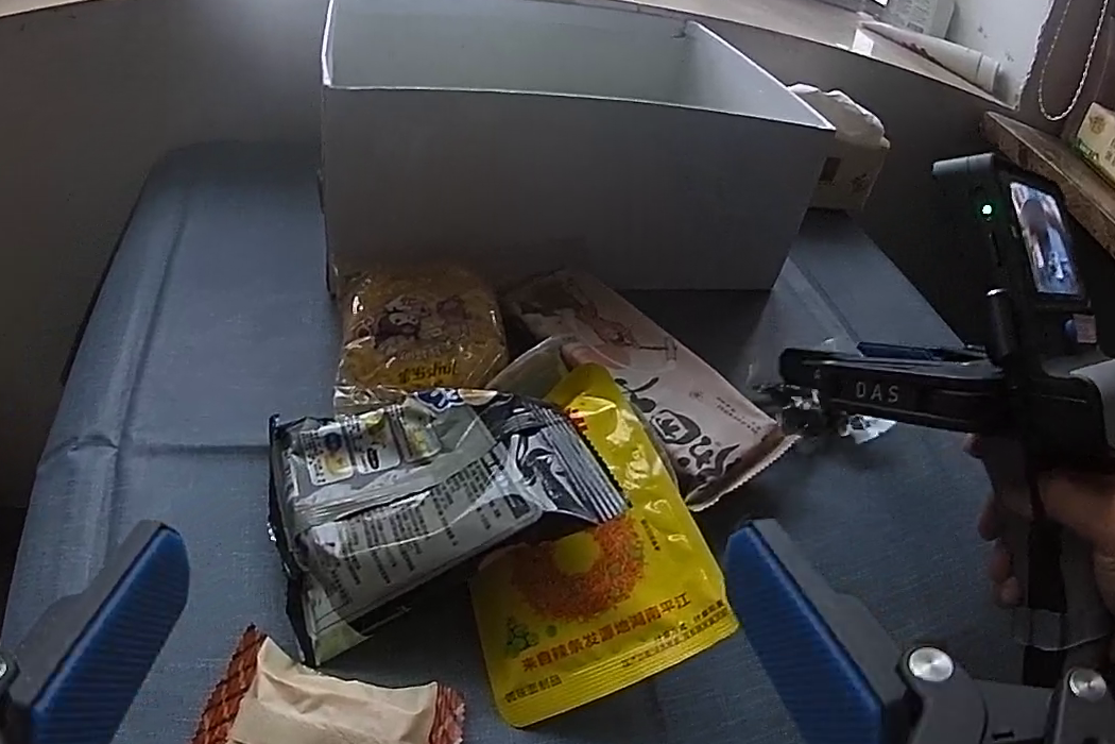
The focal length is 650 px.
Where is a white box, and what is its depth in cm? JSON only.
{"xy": [559, 176], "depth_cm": 32.0}
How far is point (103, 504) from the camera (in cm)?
23.9
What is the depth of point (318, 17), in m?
0.43
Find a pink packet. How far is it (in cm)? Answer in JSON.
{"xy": [665, 394], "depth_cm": 29.0}
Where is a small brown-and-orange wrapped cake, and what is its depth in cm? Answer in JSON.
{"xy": [330, 740], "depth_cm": 17.0}
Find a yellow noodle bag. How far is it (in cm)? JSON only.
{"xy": [421, 331], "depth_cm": 30.7}
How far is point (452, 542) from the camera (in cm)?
20.7
